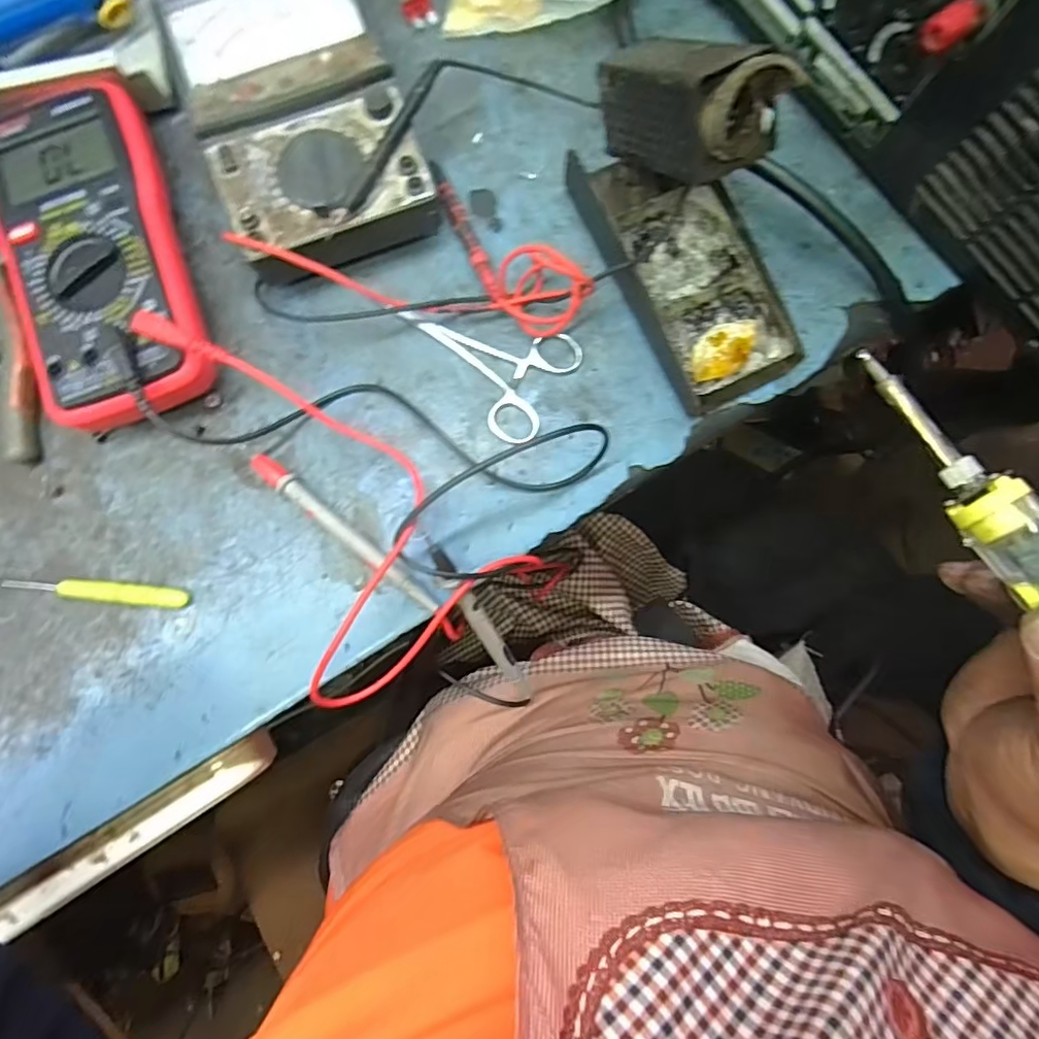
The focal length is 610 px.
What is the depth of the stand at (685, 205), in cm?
30.6
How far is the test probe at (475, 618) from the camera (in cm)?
34.0
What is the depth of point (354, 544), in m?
0.325
